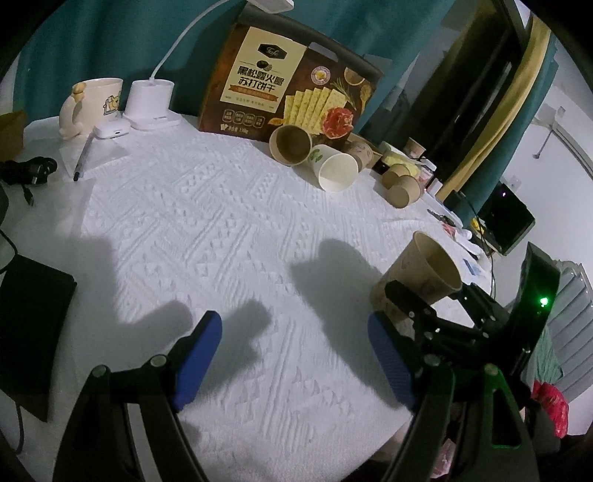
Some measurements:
Pixel column 236, row 227 and pixel column 394, row 133: how much farther off is the second one, in millimeters? Leave out the unit.
=> 940
Distance between pixel column 387, row 220 and pixel column 458, row 198 please
(Unit: millimeters) Leave out the unit.
=> 470
In this picture, how far from the camera is pixel column 387, row 220, in millimeters? Leave out the unit.
=> 402
Depth of pixel column 458, row 198 from the viewer, in millimeters? Leave out the unit.
=> 623
